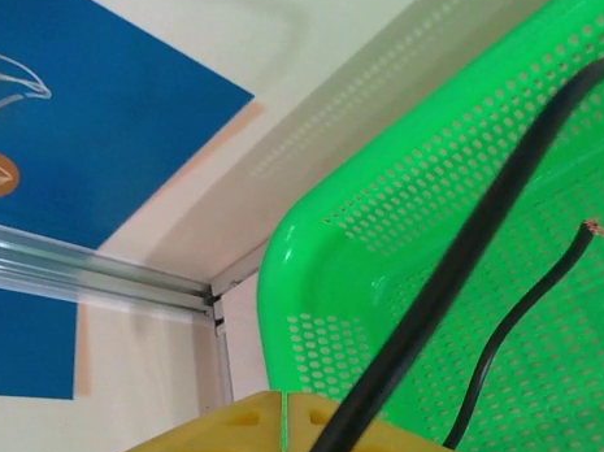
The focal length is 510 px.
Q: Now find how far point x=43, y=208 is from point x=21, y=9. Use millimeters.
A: The distance is about 200 millimeters.
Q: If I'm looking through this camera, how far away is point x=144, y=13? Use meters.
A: 0.313 meters.
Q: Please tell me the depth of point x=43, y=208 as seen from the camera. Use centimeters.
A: The depth is 44.6 centimeters.
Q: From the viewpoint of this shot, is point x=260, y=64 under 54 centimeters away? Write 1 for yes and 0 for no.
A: 1
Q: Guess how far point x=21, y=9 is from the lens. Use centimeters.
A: Close to 29.4 centimeters.
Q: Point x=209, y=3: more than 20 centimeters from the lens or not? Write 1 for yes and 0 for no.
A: 1
